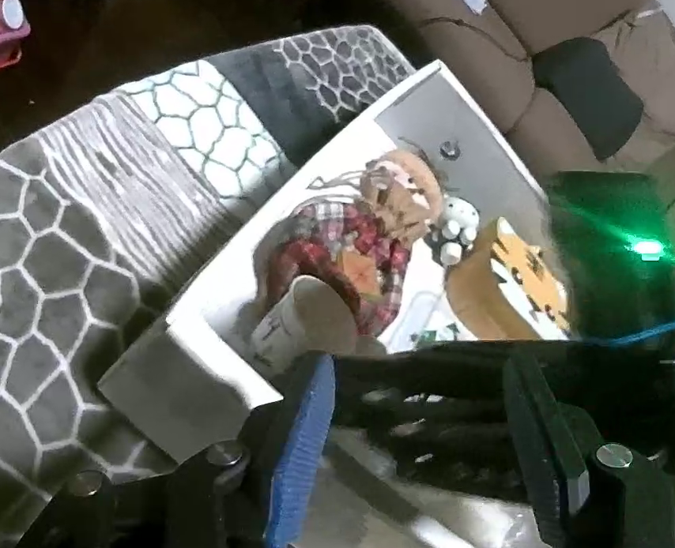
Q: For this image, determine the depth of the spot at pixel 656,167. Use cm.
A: Approximately 144.2 cm.
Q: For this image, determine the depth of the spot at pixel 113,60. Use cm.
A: Approximately 82.9 cm.
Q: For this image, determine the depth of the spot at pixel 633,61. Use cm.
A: Approximately 125.3 cm.
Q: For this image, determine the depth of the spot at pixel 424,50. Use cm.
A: Approximately 104.5 cm.
